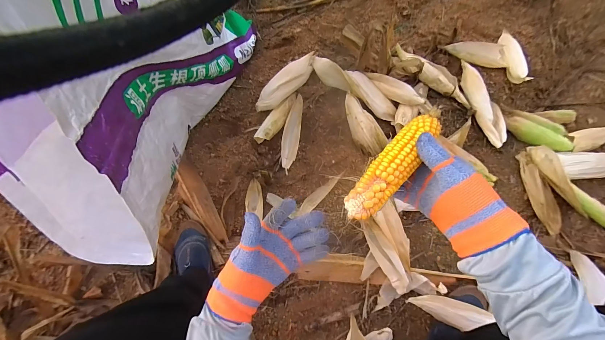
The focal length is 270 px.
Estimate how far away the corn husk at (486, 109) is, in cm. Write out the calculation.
Edges: (461, 61), (505, 141)
Actual span ~ 28.3 cm
Span in pixels = sqrt((505 - 461)**2 + (141 - 61)**2) = 91 px
Distance from the camera = focal length * actual span / span in pixels = 270 * 28.3 / 91 = 84.0 cm
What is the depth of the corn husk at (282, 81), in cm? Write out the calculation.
Edges: (255, 107), (313, 60)
Actual span ~ 22.8 cm
Span in pixels = sqrt((313 - 255)**2 + (107 - 60)**2) = 75 px
Distance from the camera = focal length * actual span / span in pixels = 270 * 22.8 / 75 = 82.1 cm
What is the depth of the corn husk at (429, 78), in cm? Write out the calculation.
Edges: (397, 43), (470, 108)
Actual span ~ 31.5 cm
Span in pixels = sqrt((470 - 397)**2 + (108 - 43)**2) = 98 px
Distance from the camera = focal length * actual span / span in pixels = 270 * 31.5 / 98 = 86.8 cm
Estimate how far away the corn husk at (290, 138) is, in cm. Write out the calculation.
Edges: (298, 94), (286, 174)
Actual span ~ 24.8 cm
Span in pixels = sqrt((298 - 286)**2 + (174 - 94)**2) = 81 px
Distance from the camera = focal length * actual span / span in pixels = 270 * 24.8 / 81 = 82.7 cm
